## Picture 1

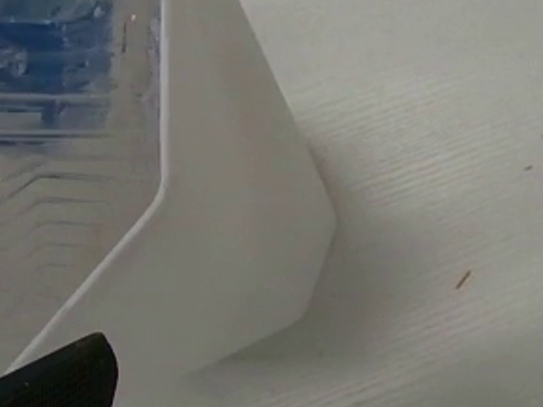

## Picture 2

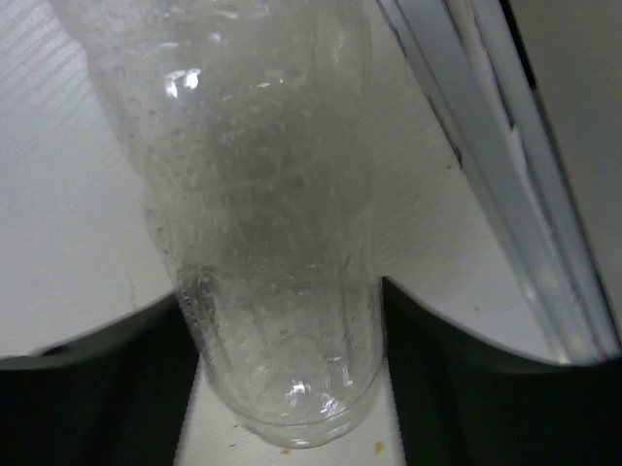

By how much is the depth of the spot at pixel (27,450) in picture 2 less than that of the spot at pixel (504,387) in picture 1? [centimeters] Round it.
35
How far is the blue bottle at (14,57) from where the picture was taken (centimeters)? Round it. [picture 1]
29
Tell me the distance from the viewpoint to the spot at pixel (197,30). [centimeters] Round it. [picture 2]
10
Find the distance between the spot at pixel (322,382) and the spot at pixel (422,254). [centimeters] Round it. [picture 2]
7
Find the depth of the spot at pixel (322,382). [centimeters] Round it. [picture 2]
16
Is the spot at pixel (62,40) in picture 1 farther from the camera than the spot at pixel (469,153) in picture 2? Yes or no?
yes
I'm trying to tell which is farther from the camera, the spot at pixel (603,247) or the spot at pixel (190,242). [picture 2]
spot at pixel (603,247)
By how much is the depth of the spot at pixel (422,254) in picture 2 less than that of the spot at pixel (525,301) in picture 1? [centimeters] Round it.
25
